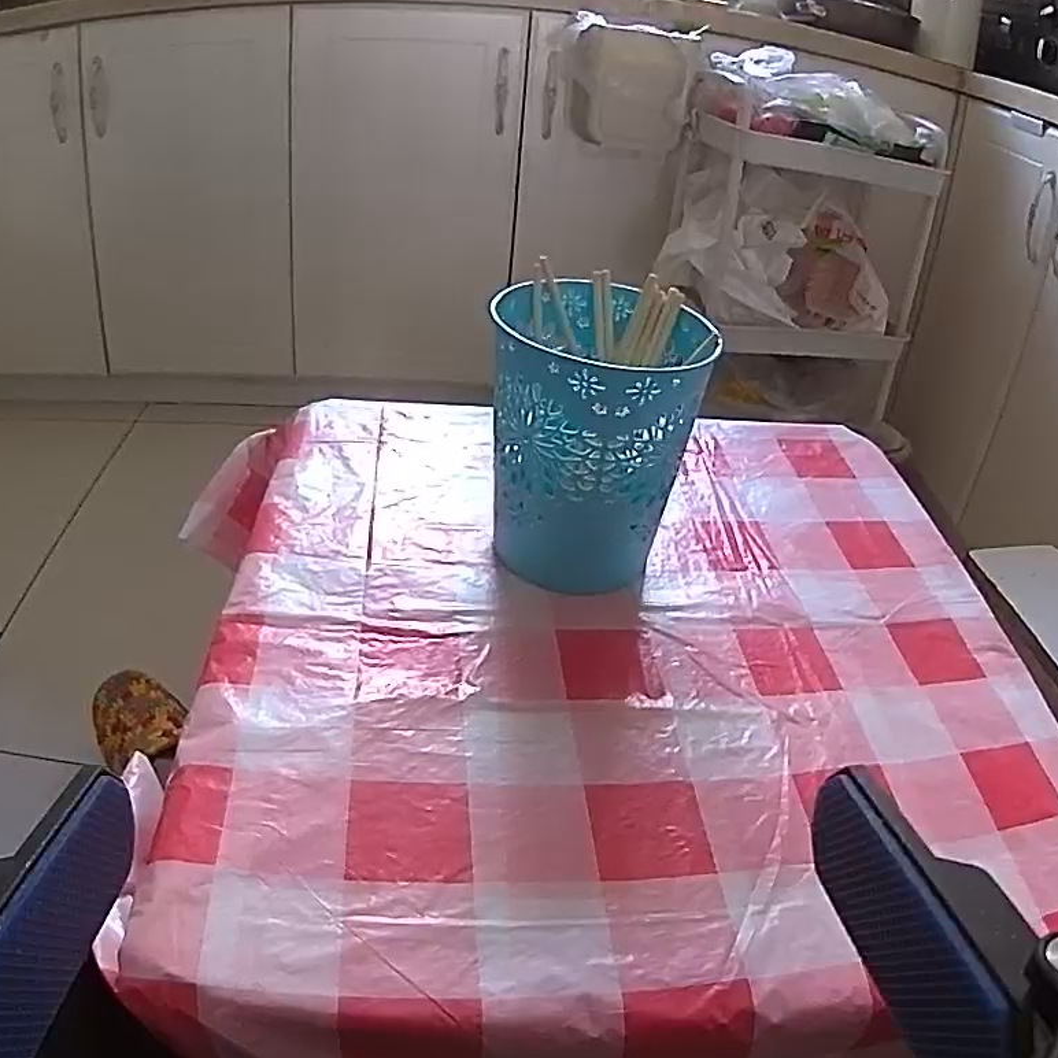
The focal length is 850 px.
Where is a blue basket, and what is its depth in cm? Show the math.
Location: (596, 450)
Opposite edges: (494, 438), (687, 434)
Span in the image = sqrt((687 - 494)^2 + (438 - 434)^2) = 193 px
Actual span: about 11.1 cm
Distance = focal length * actual span / span in the image = 850 * 11.1 / 193 = 48.9 cm
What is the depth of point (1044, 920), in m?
0.324
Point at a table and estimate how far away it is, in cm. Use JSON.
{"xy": [544, 839], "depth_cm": 37.6}
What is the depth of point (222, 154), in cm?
125.1
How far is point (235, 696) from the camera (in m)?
0.428
